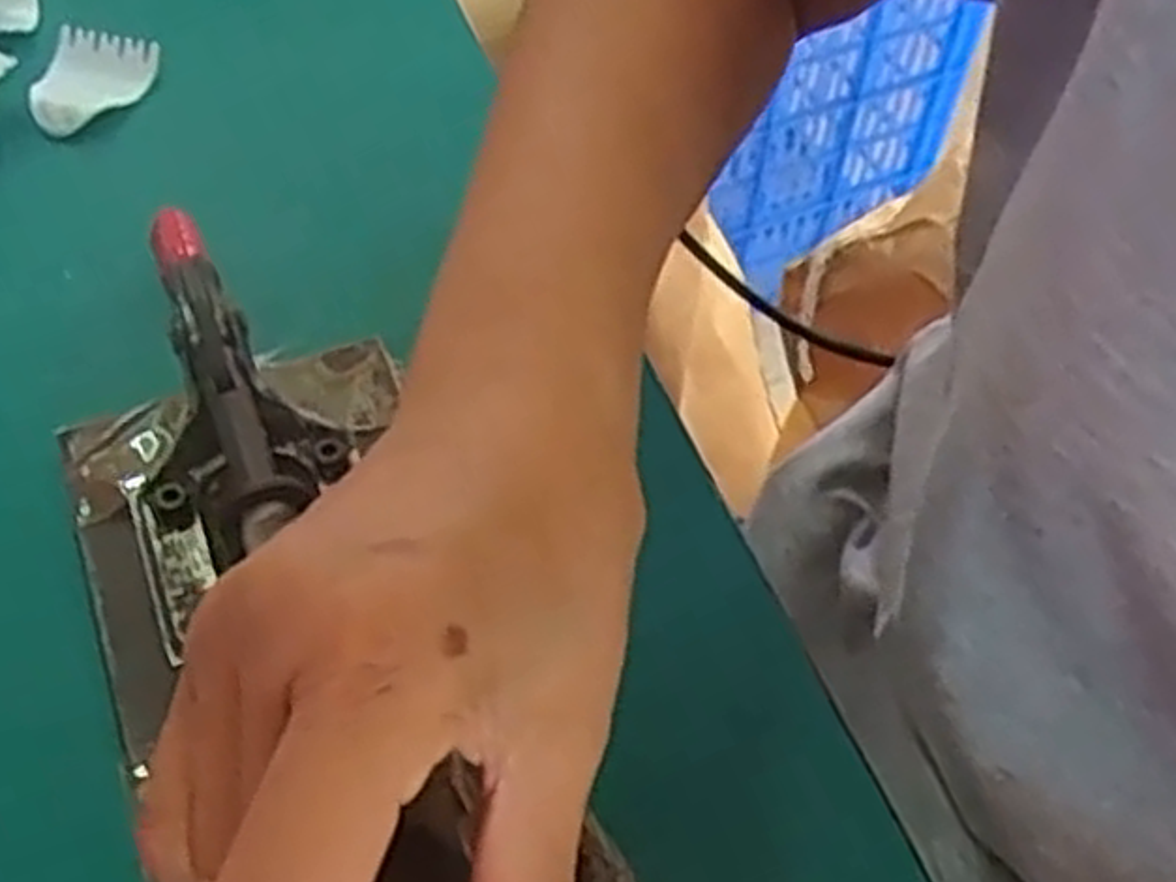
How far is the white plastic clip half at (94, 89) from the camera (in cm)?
46.7
